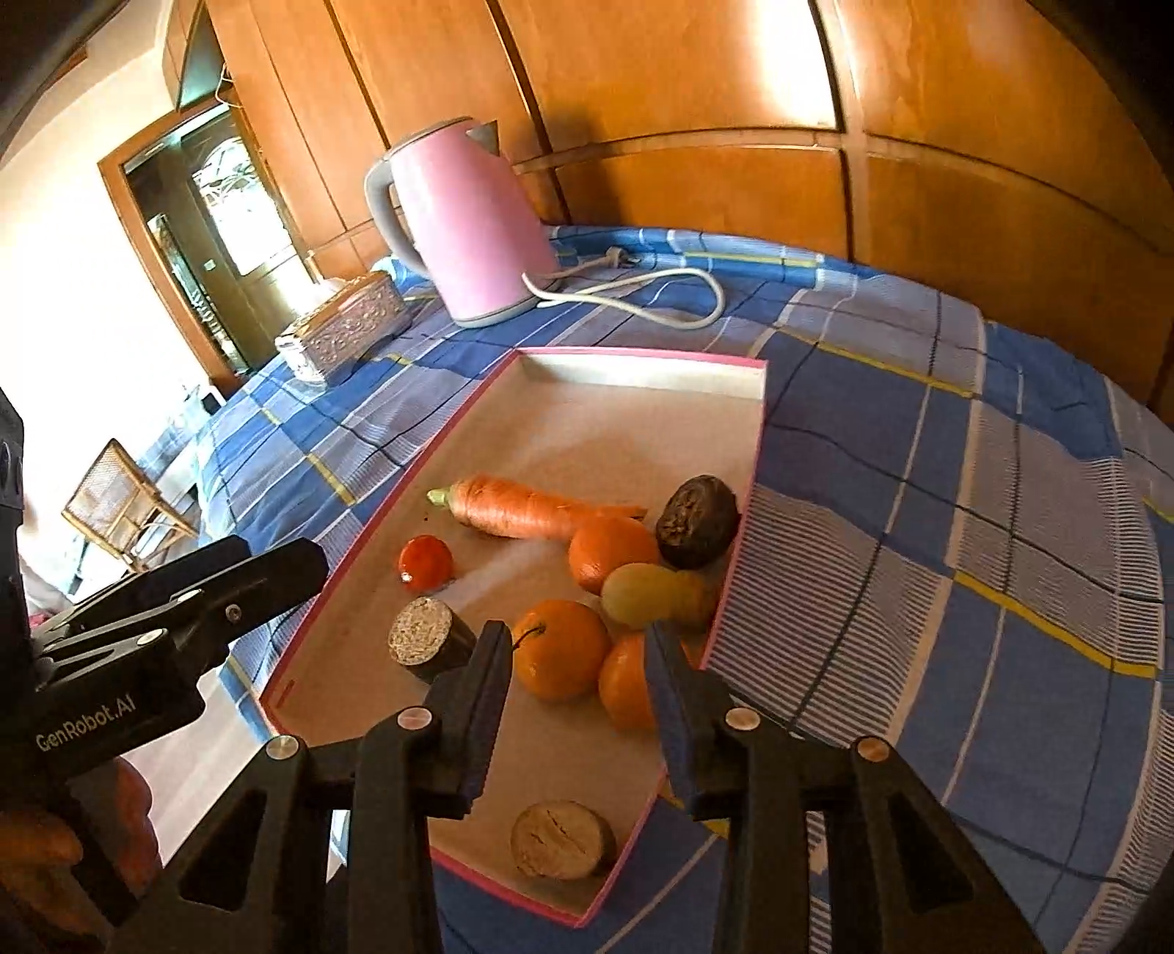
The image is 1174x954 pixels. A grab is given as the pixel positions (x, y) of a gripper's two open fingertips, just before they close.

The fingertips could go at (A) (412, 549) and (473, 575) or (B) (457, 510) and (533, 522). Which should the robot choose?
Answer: A

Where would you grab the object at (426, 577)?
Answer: [[387, 585], [479, 550]]

